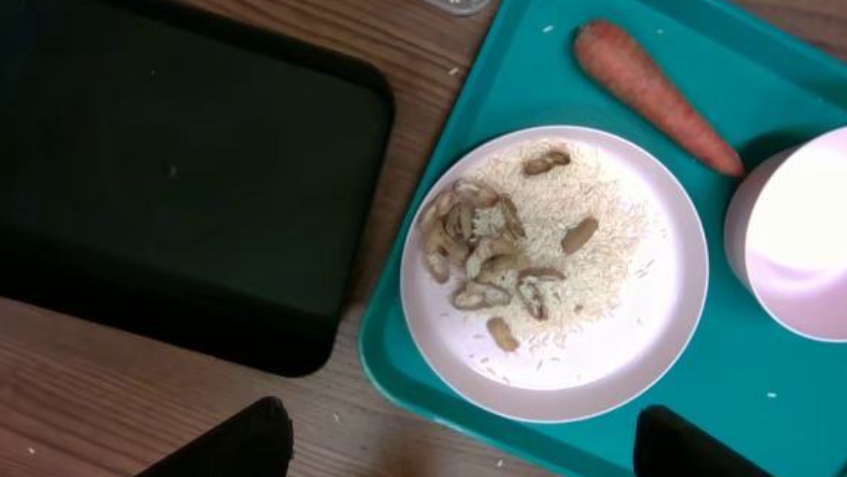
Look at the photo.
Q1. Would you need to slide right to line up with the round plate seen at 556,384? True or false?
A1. true

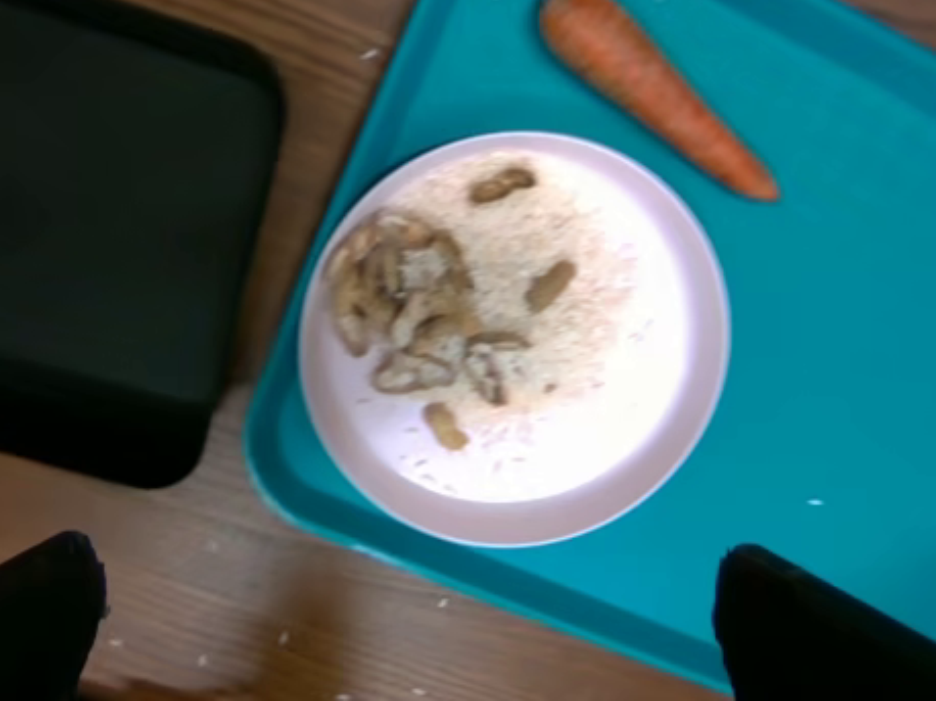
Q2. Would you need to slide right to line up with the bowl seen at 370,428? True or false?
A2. false

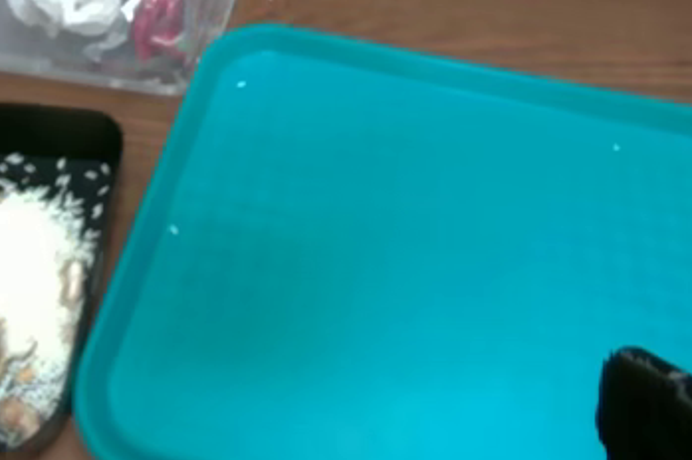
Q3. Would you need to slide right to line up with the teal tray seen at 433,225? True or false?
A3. true

